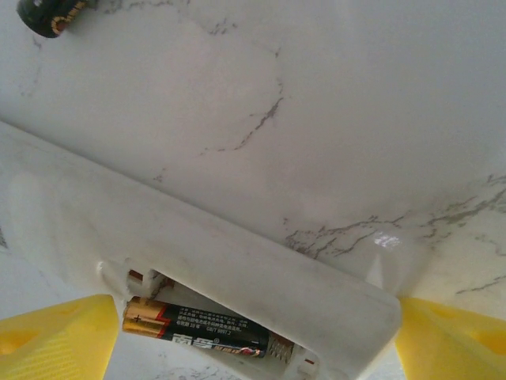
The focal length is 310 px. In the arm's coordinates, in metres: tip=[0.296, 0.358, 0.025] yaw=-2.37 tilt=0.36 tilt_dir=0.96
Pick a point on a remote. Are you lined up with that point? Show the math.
Remote: pixel (238, 253)
Going straight down, the gripper lands at: (254, 312)
Error right in the image ≈ -0.005 m
Error up in the image ≈ 0.023 m
Image right, in the arm's axes = (cos(yaw), sin(yaw)) = (cos(-2.37), sin(-2.37)) = (-0.717, -0.697)
Image up, in the arm's axes = (-sin(yaw), cos(yaw)) = (0.697, -0.717)
Move = error right × image right + error up × image up = -0.005 × (-0.717, -0.697) + 0.023 × (0.697, -0.717) = (0.020, -0.013) m
New position = tip + move = (0.296, 0.358) + (0.020, -0.013) = (0.316, 0.345) m
Length of the move = √(0.020² + (-0.013)²) = 0.024 m
Lined up (within 0.02 m)? 0.024 ≥ 0.02, so no
